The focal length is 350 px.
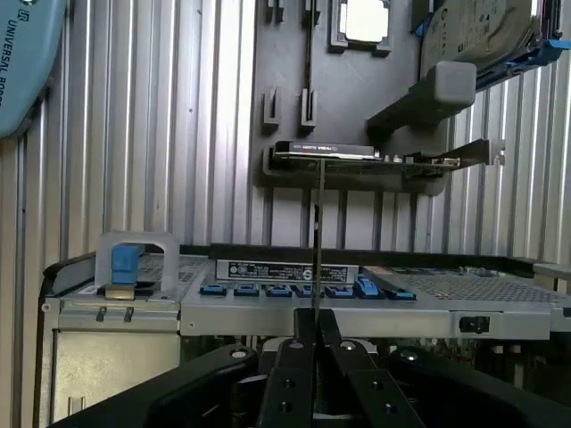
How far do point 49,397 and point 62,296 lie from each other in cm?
5.4

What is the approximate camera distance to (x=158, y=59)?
0.348 metres

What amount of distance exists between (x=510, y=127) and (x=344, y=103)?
19.8 cm

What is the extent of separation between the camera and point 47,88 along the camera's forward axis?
33.7 centimetres

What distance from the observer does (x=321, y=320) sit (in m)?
0.136

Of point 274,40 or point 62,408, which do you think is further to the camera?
point 274,40

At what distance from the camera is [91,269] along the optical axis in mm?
226

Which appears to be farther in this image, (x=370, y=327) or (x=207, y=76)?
(x=207, y=76)

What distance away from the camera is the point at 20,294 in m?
0.340

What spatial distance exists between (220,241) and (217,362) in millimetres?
271

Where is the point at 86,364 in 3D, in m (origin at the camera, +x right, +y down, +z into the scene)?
(-0.107, 0.079, 0.189)

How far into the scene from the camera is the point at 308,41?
0.354 metres

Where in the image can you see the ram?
(318, 232)

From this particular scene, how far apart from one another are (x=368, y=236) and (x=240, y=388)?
11.90 inches

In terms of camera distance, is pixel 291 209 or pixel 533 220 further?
pixel 533 220

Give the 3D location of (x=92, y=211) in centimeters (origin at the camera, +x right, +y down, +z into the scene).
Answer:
(-19.0, -0.6, 34.4)

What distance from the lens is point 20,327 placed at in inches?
13.40

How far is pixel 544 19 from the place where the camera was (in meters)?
0.226
